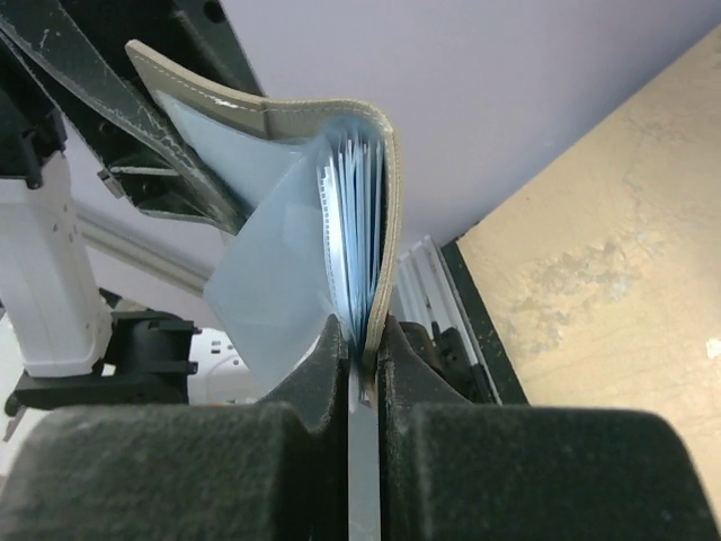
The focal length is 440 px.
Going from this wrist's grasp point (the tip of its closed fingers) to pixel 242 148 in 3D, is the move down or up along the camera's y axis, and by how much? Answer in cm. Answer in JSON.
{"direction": "up", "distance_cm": 5.7}

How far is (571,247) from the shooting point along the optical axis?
0.544 metres

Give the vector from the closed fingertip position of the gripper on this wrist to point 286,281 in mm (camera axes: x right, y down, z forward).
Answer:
(-28, -14, 12)

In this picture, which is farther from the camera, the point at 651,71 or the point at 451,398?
the point at 651,71

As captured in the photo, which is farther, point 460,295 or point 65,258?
point 460,295

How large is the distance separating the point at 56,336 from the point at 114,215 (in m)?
0.355

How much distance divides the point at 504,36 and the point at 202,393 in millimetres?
537

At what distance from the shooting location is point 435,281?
0.697 meters

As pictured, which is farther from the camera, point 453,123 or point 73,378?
point 453,123

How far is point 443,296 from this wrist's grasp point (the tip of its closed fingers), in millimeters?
531

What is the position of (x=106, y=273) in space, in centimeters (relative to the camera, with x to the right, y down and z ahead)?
(-40.5, -0.5, 67.9)

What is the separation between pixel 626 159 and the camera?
21.31 inches

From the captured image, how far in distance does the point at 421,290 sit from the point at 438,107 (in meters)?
0.275

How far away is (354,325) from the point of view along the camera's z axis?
0.117 meters

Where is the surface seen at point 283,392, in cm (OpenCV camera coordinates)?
(-1.6, 2.2, 8.4)

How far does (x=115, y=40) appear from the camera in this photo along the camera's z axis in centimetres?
17.0

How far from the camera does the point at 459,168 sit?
659 millimetres

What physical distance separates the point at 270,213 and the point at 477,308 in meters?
0.505

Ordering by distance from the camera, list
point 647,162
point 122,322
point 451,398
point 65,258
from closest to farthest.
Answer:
point 451,398 → point 65,258 → point 122,322 → point 647,162

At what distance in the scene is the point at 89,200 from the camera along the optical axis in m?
0.623

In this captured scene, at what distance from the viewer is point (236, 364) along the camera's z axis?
41.4cm

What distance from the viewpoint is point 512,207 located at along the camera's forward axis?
65.2 centimetres

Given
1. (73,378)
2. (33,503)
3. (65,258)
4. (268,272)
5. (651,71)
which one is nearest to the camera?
(33,503)

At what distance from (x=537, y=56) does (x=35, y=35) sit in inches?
22.29

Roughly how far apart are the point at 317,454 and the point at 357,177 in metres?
0.087

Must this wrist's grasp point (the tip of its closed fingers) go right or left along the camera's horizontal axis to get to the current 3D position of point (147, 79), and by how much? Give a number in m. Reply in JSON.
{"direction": "left", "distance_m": 0.077}

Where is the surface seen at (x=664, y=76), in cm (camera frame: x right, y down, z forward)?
(37.8, -25.5, 55.7)
